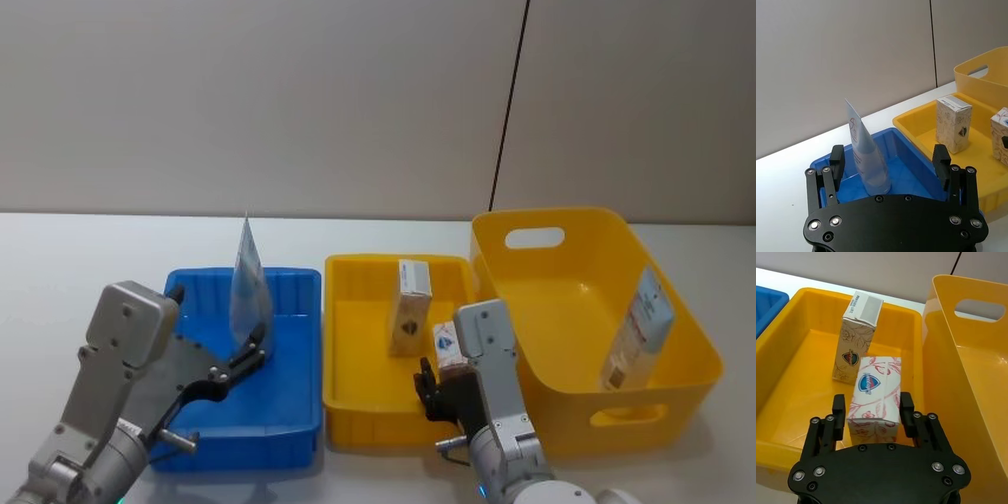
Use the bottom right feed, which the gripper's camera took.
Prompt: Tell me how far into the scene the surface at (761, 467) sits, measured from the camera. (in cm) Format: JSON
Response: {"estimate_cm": 19.1}

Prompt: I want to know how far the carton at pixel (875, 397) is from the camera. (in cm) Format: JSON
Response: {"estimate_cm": 14.9}

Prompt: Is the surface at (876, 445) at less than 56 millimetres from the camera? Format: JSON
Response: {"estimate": false}

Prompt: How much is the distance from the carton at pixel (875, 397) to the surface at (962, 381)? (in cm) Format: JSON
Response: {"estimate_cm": 6.7}

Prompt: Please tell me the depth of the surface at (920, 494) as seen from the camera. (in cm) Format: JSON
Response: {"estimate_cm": 9.3}

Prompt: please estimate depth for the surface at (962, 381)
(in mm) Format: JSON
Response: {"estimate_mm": 160}

